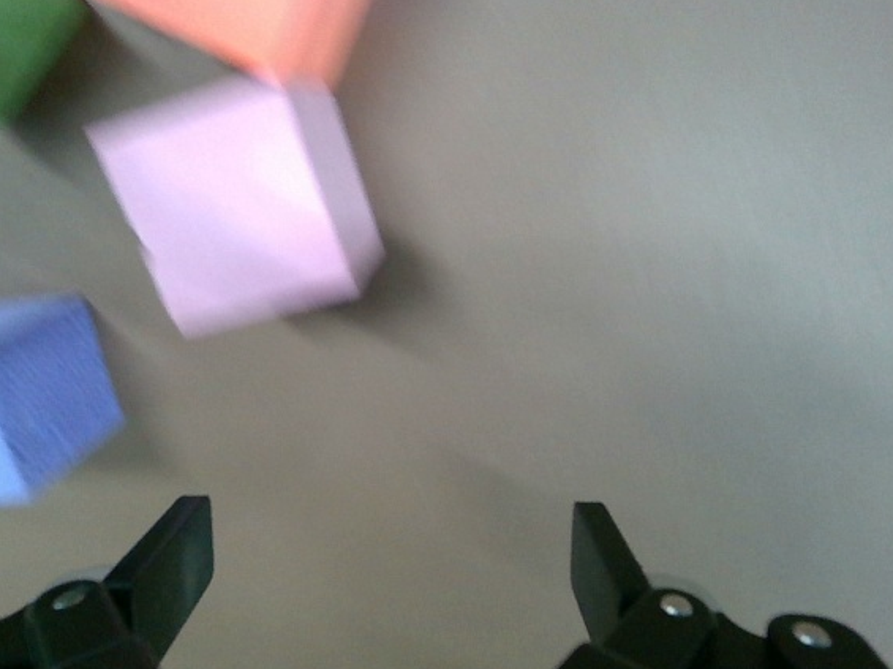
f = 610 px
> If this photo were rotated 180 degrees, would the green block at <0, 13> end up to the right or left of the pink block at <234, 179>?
right
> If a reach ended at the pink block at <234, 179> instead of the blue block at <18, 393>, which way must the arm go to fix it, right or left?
left
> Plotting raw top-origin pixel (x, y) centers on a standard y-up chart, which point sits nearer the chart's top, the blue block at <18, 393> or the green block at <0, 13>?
the blue block
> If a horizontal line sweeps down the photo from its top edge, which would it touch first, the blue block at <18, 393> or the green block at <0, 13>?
the green block
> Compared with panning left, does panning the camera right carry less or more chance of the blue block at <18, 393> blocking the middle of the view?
less
